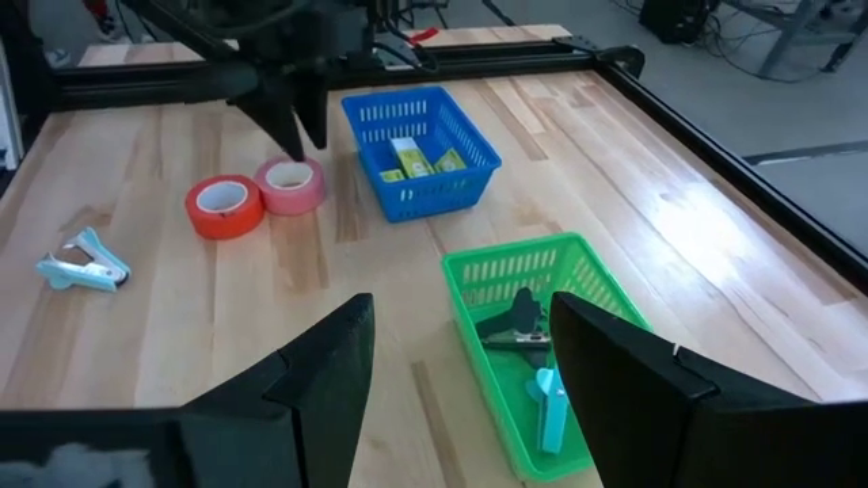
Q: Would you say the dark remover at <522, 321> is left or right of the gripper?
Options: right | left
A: right
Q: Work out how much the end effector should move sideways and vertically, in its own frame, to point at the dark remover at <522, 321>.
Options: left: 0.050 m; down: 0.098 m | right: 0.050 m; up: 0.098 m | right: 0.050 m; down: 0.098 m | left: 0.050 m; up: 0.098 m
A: right: 0.050 m; down: 0.098 m
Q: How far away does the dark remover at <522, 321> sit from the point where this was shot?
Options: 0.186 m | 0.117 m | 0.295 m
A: 0.295 m
